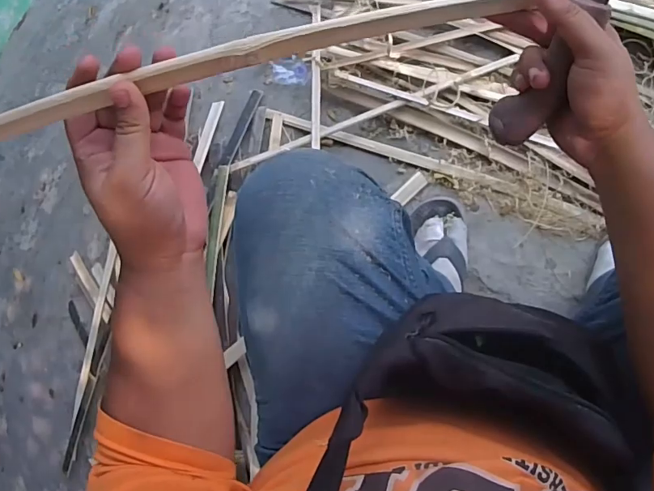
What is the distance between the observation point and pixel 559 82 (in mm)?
298

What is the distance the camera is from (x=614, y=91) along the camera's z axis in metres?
0.268

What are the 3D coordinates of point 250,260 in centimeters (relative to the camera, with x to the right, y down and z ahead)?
(-7.0, 1.4, 45.4)

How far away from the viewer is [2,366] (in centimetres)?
106.2

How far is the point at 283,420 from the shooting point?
0.472 m

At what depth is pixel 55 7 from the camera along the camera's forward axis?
1304 mm

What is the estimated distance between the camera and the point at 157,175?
27.2 centimetres

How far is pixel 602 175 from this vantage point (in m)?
0.308

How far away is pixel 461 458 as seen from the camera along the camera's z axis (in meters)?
0.316

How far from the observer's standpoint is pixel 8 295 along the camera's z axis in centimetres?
108.4
